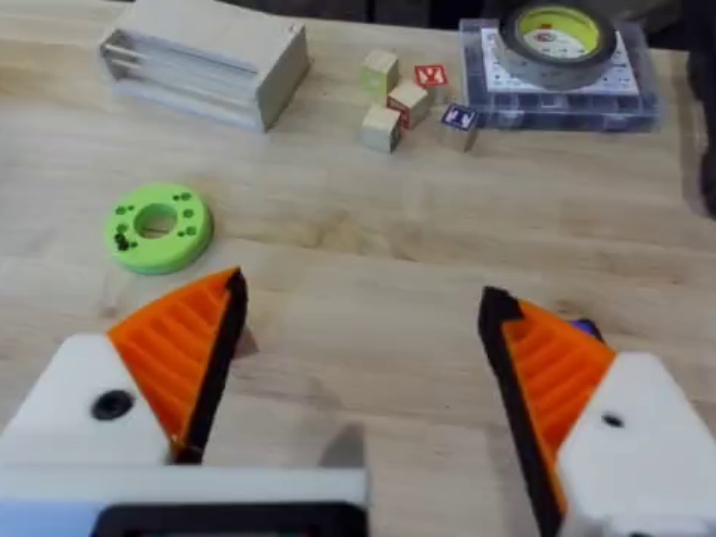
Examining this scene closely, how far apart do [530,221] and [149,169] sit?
363mm

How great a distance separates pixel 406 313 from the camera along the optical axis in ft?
1.48

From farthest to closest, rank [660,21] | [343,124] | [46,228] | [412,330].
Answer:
[660,21] > [343,124] > [46,228] > [412,330]

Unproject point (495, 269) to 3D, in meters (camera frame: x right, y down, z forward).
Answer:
(0.119, 0.001, 0.471)

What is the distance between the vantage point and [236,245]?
48.4cm

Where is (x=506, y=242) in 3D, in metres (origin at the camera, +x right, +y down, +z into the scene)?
(0.132, -0.023, 0.484)

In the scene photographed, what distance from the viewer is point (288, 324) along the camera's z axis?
0.45 metres

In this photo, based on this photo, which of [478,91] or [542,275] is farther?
[478,91]

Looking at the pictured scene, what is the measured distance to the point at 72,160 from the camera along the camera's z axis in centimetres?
53.3

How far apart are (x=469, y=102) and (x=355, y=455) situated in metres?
0.34

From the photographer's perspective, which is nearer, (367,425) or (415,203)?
(367,425)

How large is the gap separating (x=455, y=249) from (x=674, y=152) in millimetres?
251

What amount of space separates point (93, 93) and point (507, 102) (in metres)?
0.43

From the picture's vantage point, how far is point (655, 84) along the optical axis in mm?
532

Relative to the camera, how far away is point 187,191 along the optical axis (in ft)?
1.60

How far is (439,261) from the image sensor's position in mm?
475

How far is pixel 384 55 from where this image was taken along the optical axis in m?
0.56

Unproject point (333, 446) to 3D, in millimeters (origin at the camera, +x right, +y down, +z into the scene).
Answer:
(-18, 130, 401)

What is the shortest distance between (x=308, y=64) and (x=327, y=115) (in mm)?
74

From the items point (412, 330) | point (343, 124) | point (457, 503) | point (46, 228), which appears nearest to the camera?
point (457, 503)

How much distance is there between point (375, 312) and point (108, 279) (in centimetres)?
23.1

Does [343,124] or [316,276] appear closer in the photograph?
[316,276]

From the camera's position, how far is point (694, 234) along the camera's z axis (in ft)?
1.60
